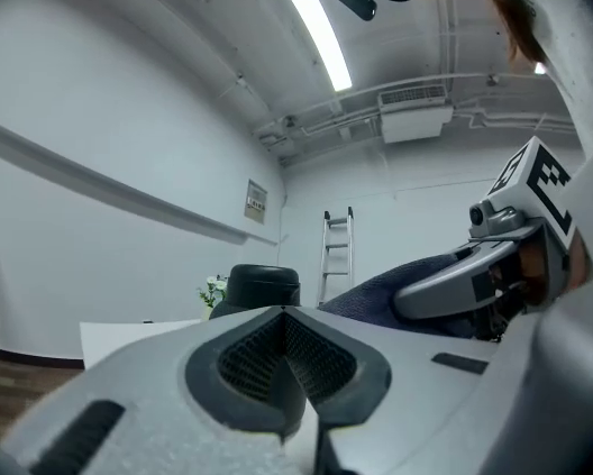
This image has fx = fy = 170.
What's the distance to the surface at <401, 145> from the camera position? It's 231.7 centimetres away.
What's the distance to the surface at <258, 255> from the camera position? It's 245.0 centimetres away.
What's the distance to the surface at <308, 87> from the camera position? It's 174.9 centimetres away.
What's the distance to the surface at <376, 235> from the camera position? It's 226.2 centimetres away.
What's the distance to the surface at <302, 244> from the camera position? It's 269.5 centimetres away.
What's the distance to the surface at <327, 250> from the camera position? It's 246.2 centimetres away.
